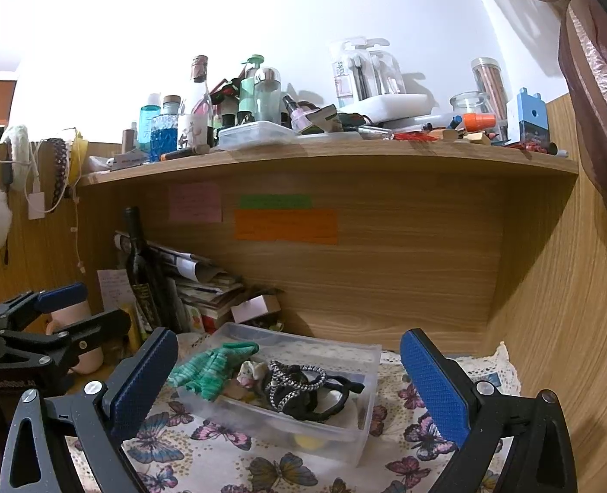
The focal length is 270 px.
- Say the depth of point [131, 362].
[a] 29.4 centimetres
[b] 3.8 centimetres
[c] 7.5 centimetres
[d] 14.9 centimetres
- [c]
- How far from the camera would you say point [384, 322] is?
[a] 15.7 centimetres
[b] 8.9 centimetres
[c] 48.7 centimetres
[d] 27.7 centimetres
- [c]
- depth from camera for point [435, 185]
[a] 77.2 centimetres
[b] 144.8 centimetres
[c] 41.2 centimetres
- [c]
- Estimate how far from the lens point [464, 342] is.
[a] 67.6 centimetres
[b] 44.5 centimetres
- [b]
